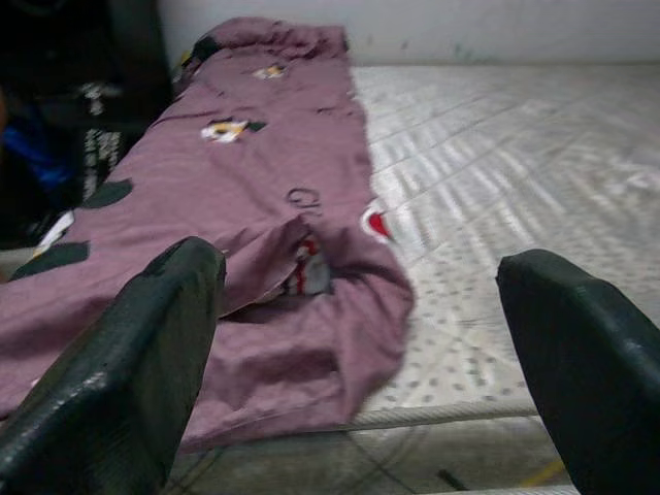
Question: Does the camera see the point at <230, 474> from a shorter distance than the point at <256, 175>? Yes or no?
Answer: yes

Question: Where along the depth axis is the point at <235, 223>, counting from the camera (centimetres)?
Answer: 52.4

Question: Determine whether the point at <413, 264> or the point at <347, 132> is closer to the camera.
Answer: point at <413, 264>

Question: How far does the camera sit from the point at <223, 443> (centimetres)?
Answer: 30.3

